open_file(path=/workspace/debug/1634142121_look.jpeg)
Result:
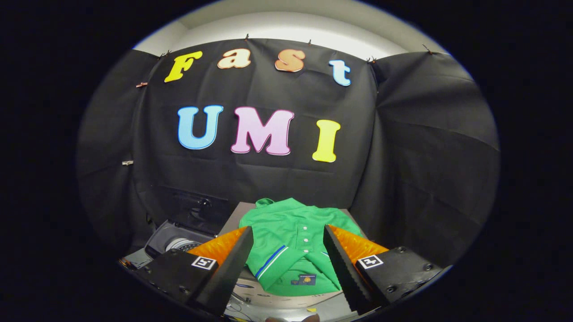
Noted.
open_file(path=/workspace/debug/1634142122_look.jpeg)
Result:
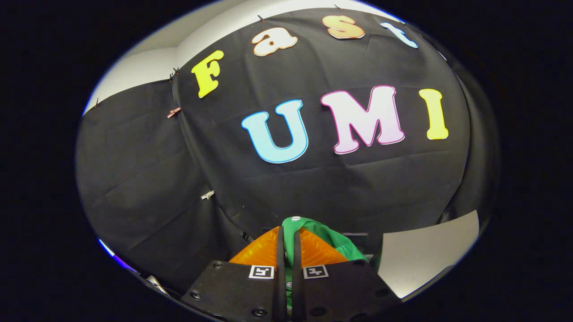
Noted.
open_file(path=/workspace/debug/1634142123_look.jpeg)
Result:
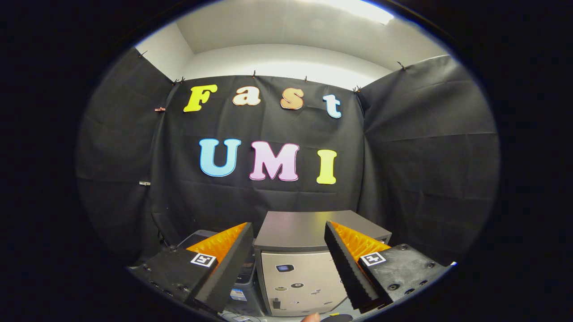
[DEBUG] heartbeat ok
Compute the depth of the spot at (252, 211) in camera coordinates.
The camera is 37.8 inches from the spot at (252, 211).

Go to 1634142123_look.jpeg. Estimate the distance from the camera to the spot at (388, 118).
Its depth is about 34.6 inches.

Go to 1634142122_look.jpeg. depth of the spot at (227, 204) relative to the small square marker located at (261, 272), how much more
Approximately 36.6 inches.

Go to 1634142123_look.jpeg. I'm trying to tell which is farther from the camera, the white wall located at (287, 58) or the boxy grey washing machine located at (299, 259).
The white wall lies farther out.

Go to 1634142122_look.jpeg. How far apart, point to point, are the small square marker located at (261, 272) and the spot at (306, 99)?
Looks like 26.5 inches.

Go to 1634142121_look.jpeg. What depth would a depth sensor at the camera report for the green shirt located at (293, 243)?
Roughly 10.0 inches from the viewpoint.

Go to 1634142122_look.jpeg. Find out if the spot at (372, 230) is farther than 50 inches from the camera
no

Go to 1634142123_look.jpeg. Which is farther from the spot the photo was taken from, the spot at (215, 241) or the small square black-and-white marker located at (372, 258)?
The more distant is the spot at (215, 241).

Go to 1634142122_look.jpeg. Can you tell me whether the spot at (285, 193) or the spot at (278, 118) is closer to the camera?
The spot at (278, 118), by the look of it.

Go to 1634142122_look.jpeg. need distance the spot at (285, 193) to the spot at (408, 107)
Best guess: 33.1 inches.

